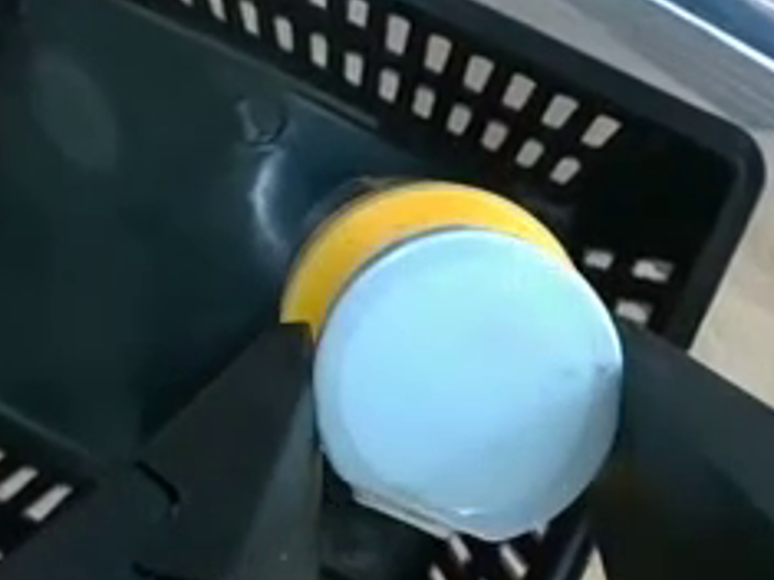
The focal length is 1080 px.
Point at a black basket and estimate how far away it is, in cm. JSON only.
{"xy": [18, 77], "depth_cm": 20.6}
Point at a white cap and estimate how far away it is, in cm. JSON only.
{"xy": [469, 341], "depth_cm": 9.2}
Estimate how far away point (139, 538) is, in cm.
6.5
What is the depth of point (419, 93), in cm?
18.4
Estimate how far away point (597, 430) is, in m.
0.092
